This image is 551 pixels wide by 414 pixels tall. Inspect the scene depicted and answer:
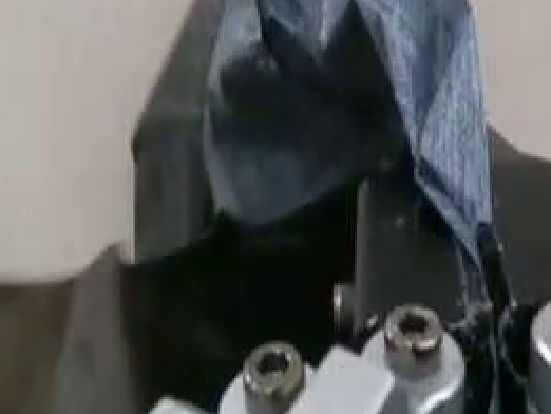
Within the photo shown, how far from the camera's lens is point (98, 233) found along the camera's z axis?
0.552 m

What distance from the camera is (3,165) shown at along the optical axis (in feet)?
1.883

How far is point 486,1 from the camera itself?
0.414 metres

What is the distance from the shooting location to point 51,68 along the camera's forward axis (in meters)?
0.543

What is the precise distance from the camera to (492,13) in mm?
414

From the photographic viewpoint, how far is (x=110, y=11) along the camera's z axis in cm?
51.6

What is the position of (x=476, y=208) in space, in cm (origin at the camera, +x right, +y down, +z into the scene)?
(3.3, 0.0, 11.1)

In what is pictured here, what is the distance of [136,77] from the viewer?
0.517 metres

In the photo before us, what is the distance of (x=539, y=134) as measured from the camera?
415mm

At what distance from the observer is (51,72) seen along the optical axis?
0.543 m
